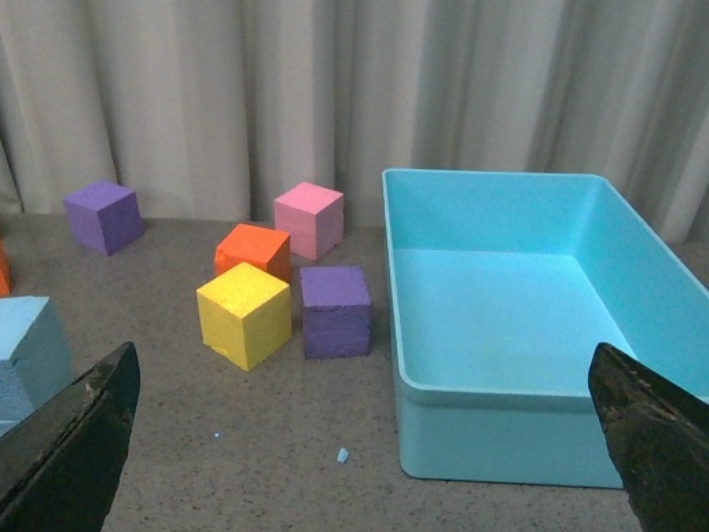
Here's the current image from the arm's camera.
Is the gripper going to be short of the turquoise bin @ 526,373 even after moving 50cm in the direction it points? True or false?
false
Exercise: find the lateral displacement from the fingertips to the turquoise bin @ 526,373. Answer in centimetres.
right: 18.0cm
